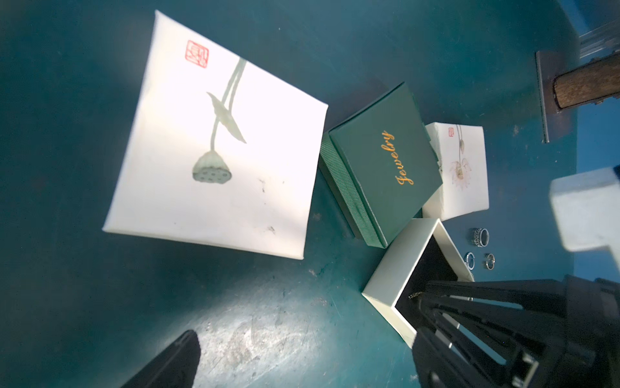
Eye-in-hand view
Is the distance from the camera to the spot at (364,81) smaller than the distance from the camera to the spot at (209,91)? True or false? false
Which of the two, the spot at (114,73) or the spot at (147,127), is further from the camera? The spot at (114,73).
How far back from the lens is the spot at (380,45), in cm? 19.6 cm or so.
Tell me the distance from the viewpoint to the spot at (451,174). Measure in cm. Approximately 20.8 cm.
what depth is the spot at (242,75) at
Measure in cm. Maybe 10.6 cm.
